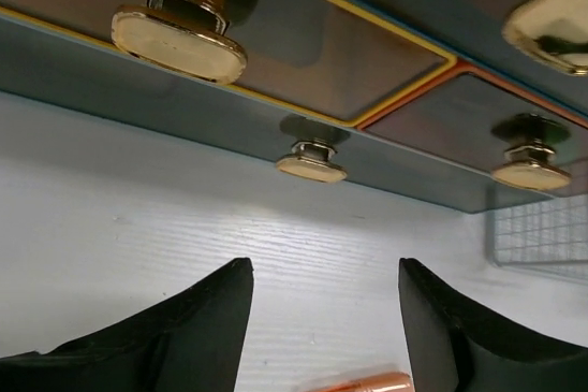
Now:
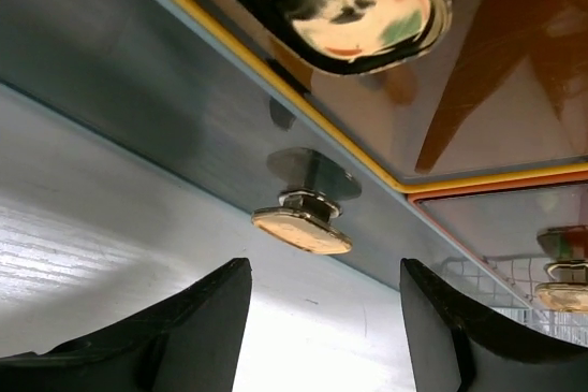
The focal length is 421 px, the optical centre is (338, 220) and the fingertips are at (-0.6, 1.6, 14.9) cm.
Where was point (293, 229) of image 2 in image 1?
[305, 169]
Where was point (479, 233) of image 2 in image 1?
[426, 138]
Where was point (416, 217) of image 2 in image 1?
[374, 140]
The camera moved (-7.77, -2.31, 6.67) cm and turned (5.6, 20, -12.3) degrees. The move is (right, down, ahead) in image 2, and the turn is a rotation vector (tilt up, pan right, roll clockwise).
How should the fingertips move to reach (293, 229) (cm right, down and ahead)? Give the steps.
Same point in image 1: (305, 169)
Lens distortion: small
Without the rotation = (305, 169) rotated by (-5.6, -20, 12.3) degrees = (157, 185)
Shift in x = 157 − 293 = -136 px
Pixels from centre = 157 − 338 = -181 px
Depth = (focal length × move right − pixels from centre × move ahead) ÷ shift = (421 × (-7.77) − (-181) × 6.67) ÷ (-136) = (-3271.17 − (-1207.27)) ÷ (-136) = -2063.9 ÷ (-136) = 15.2 cm
Right of the camera = (x − centre x) × depth ÷ focal length = (293 − 338) × 15.2 ÷ 421 = -1.6 cm
Down from the camera = (y − centre y) × depth ÷ focal length = (229 − 220) × 15.2 ÷ 421 = 0.3 cm
From the fingertips = (right, down, depth) − fingertips = (-1.6, 0.3, 15.2) − (-0.6, 1.6, 14.9) = (-1.0, -1.3, 0.3) cm
If I closed now, would that point be between the fingertips? maybe
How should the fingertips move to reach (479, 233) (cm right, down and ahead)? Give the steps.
Same point in image 1: (426, 138)
Lens distortion: small
Without the rotation = (426, 138) rotated by (-5.6, -20, 12.3) degrees = (289, 185)
Shift in x = 289 − 479 = -190 px
Pixels from centre = 289 − 338 = -49 px
Depth = (focal length × move right − pixels from centre × move ahead) ÷ shift = (421 × (-7.77) − (-49) × 6.67) ÷ (-190) = (-3271.17 − (-326.83)) ÷ (-190) = -2944.34 ÷ (-190) = 15.5 cm
Right of the camera = (x − centre x) × depth ÷ focal length = (479 − 338) × 15.5 ÷ 421 = 5.2 cm
Down from the camera = (y − centre y) × depth ÷ focal length = (233 − 220) × 15.5 ÷ 421 = 0.5 cm
From the fingertips = (right, down, depth) − fingertips = (5.2, 0.5, 15.5) − (-0.6, 1.6, 14.9) = (5.8, -1.1, 0.6) cm
If I closed now, would that point be between the fingertips? no
